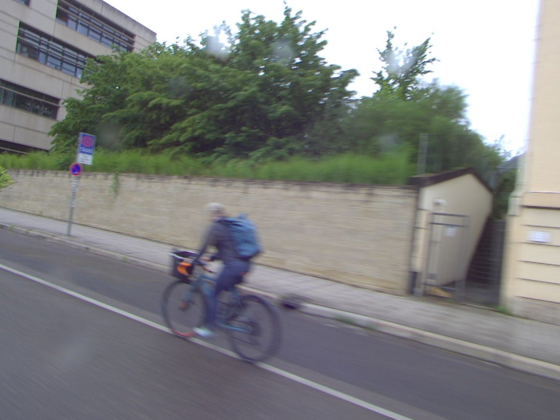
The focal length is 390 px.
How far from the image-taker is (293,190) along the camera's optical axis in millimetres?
11208

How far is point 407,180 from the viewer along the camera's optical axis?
10.3 m

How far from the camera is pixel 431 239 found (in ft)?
35.5

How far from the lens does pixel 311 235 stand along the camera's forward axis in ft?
35.1

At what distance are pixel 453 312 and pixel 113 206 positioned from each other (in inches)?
504

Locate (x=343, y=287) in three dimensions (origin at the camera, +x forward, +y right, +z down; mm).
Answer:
(9521, 1593, 1848)

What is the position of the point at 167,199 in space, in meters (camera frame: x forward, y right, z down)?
(13.93, -3.98, -0.35)

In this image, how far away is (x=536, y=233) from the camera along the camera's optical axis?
8332 mm

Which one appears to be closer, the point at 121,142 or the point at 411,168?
the point at 411,168

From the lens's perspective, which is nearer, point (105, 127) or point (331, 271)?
point (331, 271)

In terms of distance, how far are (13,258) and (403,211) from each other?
873cm

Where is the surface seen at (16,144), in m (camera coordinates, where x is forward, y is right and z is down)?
(30.55, -20.08, -4.77)

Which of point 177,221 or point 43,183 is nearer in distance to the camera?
point 177,221

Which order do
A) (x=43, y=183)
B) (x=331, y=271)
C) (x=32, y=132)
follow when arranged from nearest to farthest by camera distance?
(x=331, y=271), (x=43, y=183), (x=32, y=132)

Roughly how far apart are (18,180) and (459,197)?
2011 centimetres

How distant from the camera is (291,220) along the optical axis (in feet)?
36.4

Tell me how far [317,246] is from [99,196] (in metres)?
10.1

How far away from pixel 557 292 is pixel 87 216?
16.1m

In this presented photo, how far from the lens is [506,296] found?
8680 mm

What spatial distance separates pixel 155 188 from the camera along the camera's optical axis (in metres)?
14.3

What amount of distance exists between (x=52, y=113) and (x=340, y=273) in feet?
119

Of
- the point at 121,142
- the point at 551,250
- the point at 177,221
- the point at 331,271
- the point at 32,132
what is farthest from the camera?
the point at 32,132

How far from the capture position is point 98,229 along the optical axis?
15684 millimetres
